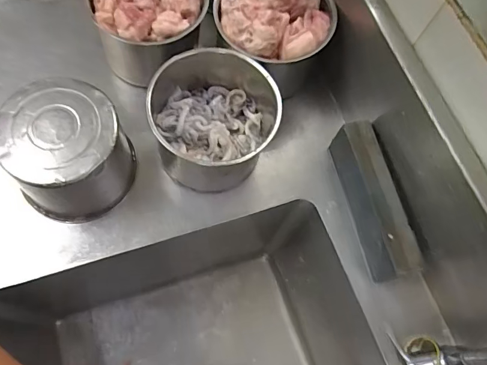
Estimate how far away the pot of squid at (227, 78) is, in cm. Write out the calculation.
Opposite edges: (213, 48), (213, 193)
Actual size ≈ 20.9 cm
Size in pixels = 193 - 48 = 145 px
Focal length ≈ 400 px
Distance = focal length × actual size / size in pixels = 400 × 20.9 / 145 = 57.7 cm
